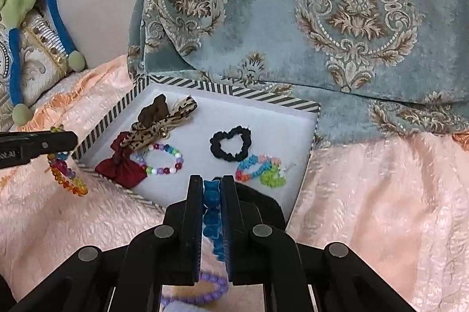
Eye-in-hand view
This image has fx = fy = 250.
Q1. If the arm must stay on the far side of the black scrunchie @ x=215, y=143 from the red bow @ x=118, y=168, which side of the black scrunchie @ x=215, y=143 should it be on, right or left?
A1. right

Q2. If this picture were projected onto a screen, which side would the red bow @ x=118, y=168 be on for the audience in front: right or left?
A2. left

